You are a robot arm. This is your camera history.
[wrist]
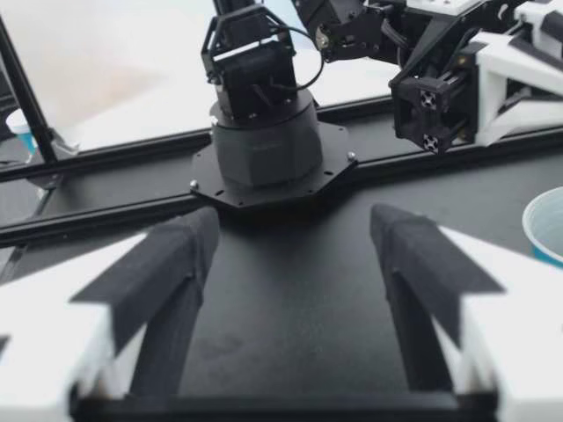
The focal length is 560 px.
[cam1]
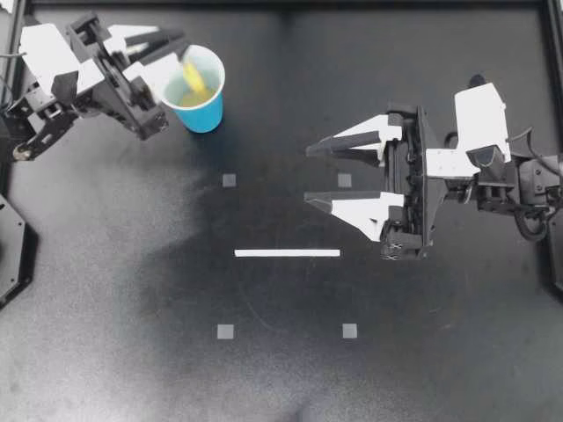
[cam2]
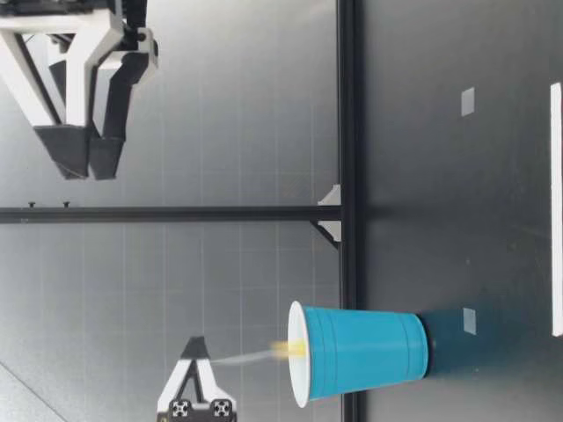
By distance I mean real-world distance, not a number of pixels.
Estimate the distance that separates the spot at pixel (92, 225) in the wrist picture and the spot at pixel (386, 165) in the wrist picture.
36.2 cm
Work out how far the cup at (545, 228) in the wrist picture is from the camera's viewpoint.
41.4 cm
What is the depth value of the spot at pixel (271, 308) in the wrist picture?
51.2 cm
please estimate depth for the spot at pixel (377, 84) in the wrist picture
85.7 cm
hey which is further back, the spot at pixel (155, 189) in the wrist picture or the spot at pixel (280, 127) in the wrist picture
the spot at pixel (155, 189) in the wrist picture
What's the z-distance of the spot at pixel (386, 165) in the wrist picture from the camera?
67.0 cm
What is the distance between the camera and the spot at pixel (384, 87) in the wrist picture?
85.3 cm
